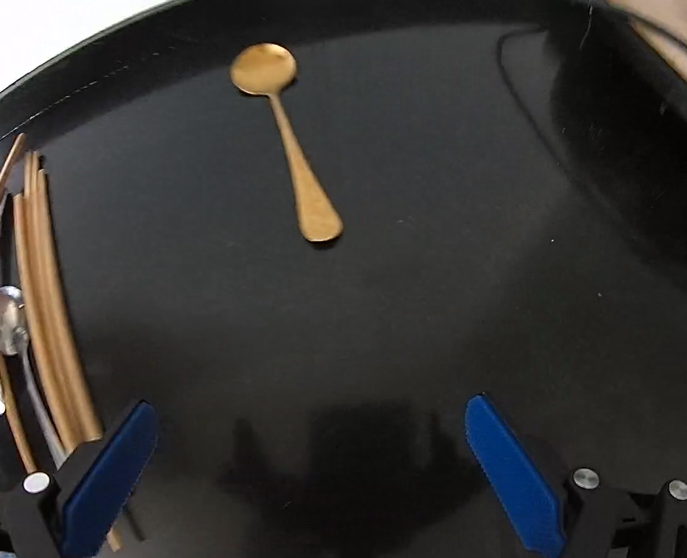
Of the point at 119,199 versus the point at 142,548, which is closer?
the point at 142,548

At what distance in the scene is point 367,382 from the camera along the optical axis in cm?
17.7

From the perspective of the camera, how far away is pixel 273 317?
0.190m

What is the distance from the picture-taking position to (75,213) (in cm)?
21.9

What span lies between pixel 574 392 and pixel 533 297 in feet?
0.194

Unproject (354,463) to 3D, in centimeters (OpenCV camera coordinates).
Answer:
(0.7, 8.8, 16.7)

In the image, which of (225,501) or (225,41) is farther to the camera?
(225,41)

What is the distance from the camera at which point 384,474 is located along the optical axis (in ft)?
0.547

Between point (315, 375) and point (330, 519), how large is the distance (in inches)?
2.95

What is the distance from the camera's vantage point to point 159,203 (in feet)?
0.717

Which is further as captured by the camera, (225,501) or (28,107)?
(28,107)

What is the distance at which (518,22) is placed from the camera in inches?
9.77

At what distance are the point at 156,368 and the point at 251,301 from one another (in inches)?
2.51

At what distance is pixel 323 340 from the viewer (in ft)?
0.604

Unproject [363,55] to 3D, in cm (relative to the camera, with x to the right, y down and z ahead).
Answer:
(1.7, -16.1, 24.1)

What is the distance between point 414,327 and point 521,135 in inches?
6.01

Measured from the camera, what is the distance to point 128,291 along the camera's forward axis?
0.199 metres

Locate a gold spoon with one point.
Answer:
(288, 136)
